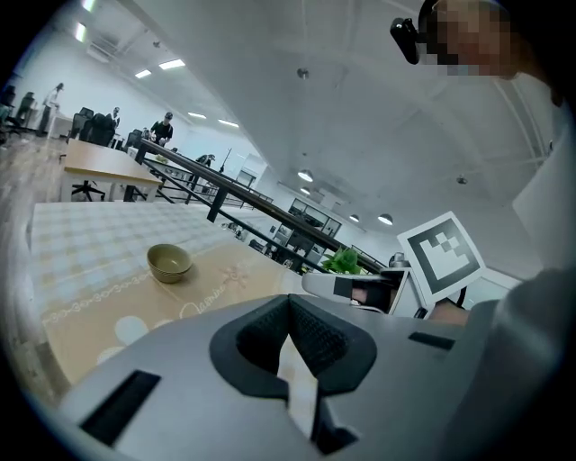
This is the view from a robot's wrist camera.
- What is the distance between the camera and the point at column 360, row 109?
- Its depth is about 78.7 inches.
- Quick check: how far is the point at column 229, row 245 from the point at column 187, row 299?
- Roughly 15.5 inches.
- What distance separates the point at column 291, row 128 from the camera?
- It's about 132.8 inches away.
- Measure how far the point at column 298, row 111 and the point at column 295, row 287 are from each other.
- Estimated: 150.9 inches.
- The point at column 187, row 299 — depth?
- About 10.6 inches.
